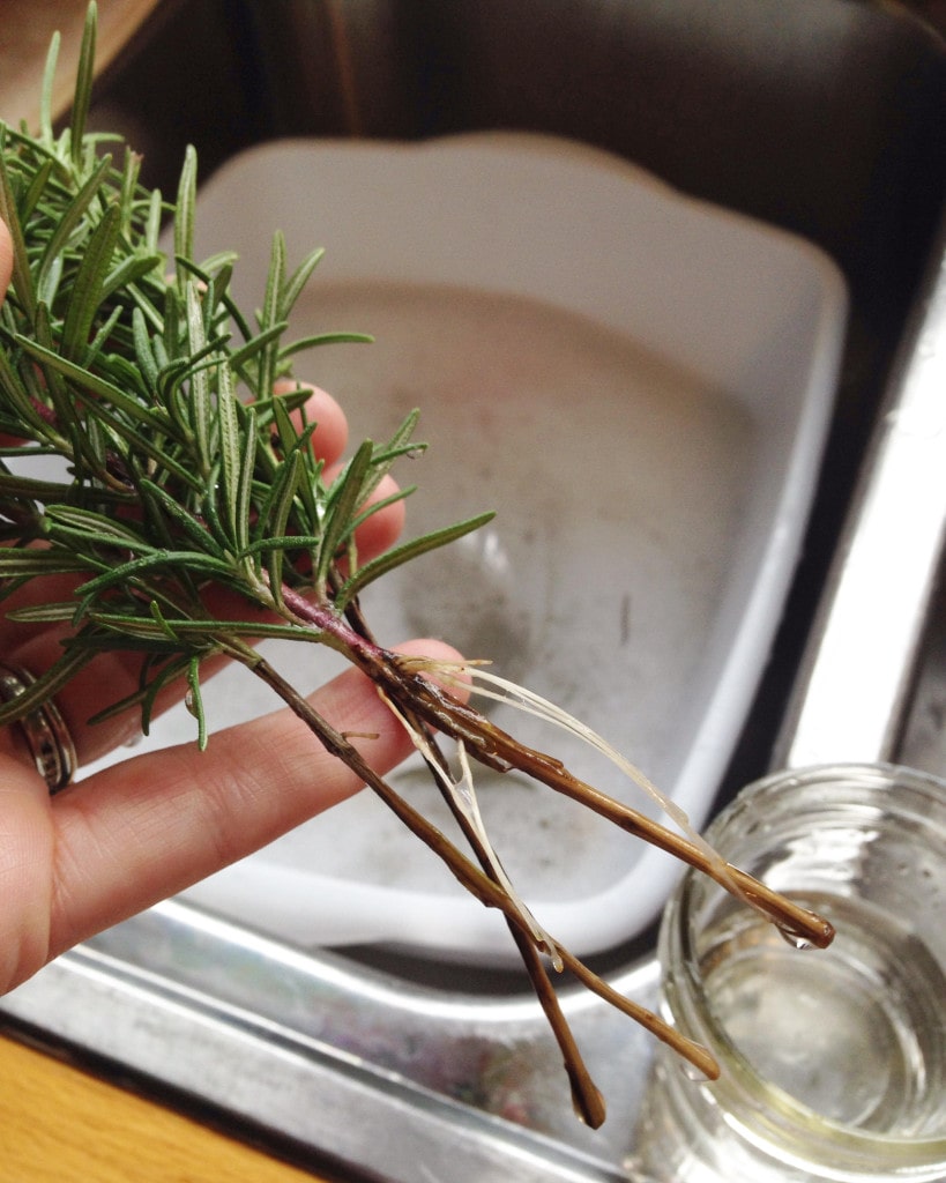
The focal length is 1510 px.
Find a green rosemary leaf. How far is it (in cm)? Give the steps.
Position in the image: (231, 459)
Edge pixels: (221, 364), (238, 551)
Size in pixels = √((238 − 221)² + (551 − 364)²) = 188 px
Actual size ≈ 2.9 cm
Depth = focal length × actual size / size in pixels = 1510 × 2.9 / 188 = 23.3 cm
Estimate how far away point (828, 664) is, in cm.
32.4
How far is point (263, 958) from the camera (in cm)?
29.6
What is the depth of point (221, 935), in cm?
29.8
